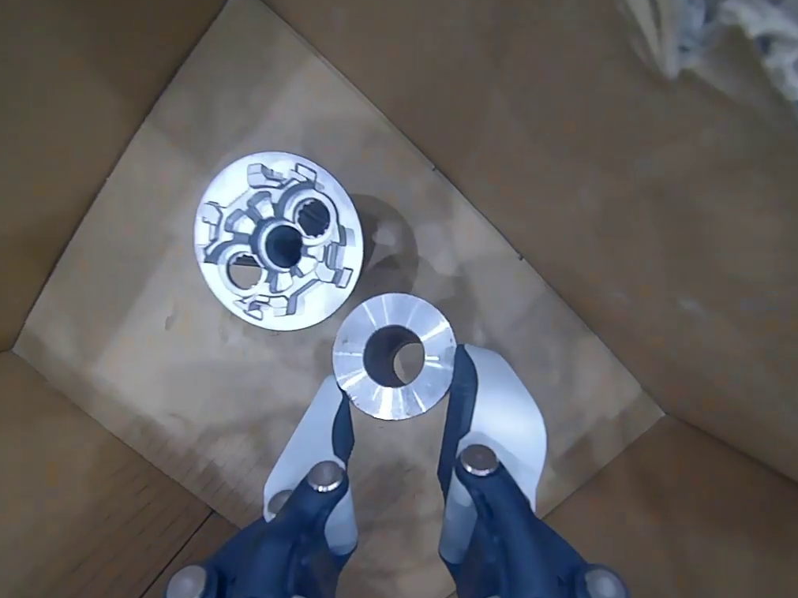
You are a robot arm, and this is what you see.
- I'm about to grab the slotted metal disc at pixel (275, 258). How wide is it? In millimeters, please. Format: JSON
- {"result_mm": 57}
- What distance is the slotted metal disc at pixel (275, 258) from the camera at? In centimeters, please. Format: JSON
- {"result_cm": 13.2}
